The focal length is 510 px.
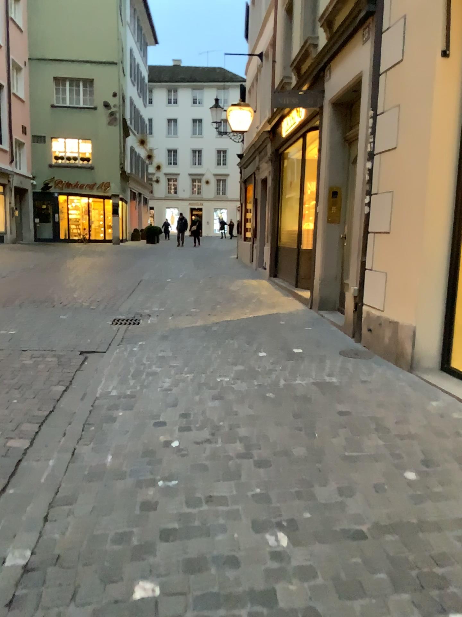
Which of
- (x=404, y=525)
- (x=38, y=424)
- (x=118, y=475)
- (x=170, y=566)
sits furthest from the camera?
(x=38, y=424)

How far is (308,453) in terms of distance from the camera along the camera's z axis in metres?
2.81

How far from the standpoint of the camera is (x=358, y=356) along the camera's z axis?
484cm

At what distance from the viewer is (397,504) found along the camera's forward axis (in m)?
2.30

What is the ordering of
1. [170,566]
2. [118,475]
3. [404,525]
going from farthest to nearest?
1. [118,475]
2. [404,525]
3. [170,566]

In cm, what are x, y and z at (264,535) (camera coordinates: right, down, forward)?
(14, 95, 207)

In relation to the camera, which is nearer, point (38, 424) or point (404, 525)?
point (404, 525)

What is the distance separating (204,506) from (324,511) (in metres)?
0.53

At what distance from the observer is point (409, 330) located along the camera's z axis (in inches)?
171

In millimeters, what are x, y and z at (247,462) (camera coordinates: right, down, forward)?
(95, 854, 2701)

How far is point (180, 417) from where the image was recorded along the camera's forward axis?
3.33m

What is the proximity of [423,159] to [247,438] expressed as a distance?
8.60ft

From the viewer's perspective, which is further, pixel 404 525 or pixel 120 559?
pixel 404 525

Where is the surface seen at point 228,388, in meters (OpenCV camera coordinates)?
(-0.01, 0.66, 3.92)

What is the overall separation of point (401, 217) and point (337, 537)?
10.3ft

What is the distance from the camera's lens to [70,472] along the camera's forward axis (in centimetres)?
257

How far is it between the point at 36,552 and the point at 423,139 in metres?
3.81

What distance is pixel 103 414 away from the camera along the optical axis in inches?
132

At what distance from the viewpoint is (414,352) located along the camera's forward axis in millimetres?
4328

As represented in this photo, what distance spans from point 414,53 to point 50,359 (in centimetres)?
410

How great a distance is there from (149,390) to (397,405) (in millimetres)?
1797

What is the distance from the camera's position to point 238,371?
436cm
